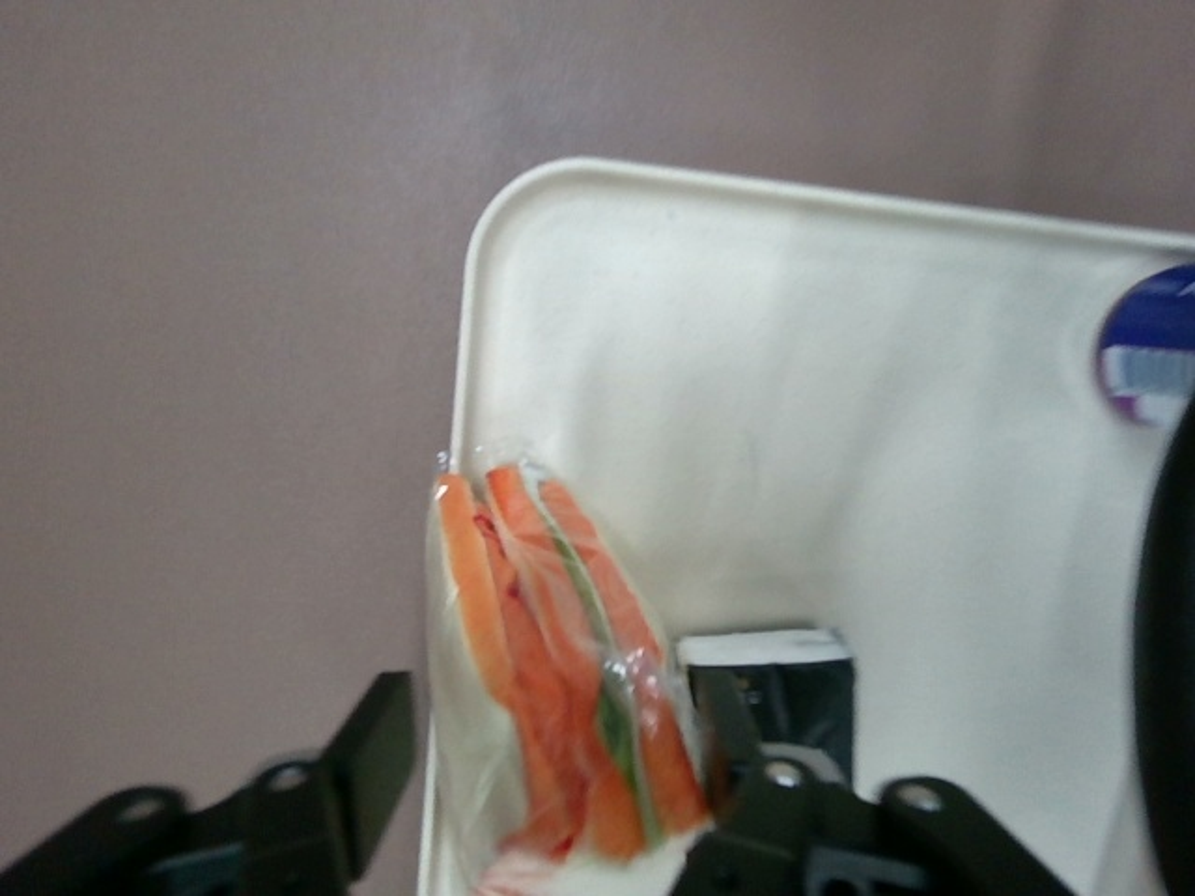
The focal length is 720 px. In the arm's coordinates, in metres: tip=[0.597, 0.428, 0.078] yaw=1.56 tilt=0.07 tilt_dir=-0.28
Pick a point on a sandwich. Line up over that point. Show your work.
Sandwich: pixel (561, 691)
Spot straight below the gripper: (560, 696)
Gap right in the picture ≈ 0.001 m
Gap up in the picture ≈ 0.002 m
Picture right, in the arm's axes = (cos(yaw), sin(yaw)) = (cos(1.56), sin(1.56)) = (0.011, 1.000)
Picture up, in the arm's axes = (-sin(yaw), cos(yaw)) = (-1.000, 0.011)
Move = gap right · picture right + gap up · picture up = 0.001 · (0.011, 1.000) + 0.002 · (-1.000, 0.011) = (-0.002, 0.001) m
Target = tip + move = (0.597, 0.428) + (-0.002, 0.001) = (0.595, 0.429) m
Length of the move = √((-0.002)² + 0.001²) = 0.002 m
Lined up to begin with (within 0.02 m)? 0.002 < 0.02, so yes
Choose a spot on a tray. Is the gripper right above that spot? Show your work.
Tray: pixel (839, 409)
Spot straight below the gripper: (560, 696)
Gap right in the picture ≈ 0.082 m
Gap up in the picture ≈ 0.049 m
Picture right, in the arm's axes = (cos(yaw), sin(yaw)) = (cos(1.56), sin(1.56)) = (0.011, 1.000)
Picture up, in the arm's axes = (-sin(yaw), cos(yaw)) = (-1.000, 0.011)
Move = gap right · picture right + gap up · picture up = 0.082 · (0.011, 1.000) + 0.049 · (-1.000, 0.011) = (-0.048, 0.083) m
Target = tip + move = (0.597, 0.428) + (-0.048, 0.083) = (0.549, 0.511) m
Length of the move = √((-0.048)² + 0.083²) = 0.096 m
Lined up (within 0.02 m)? 0.096 ≥ 0.02, so no
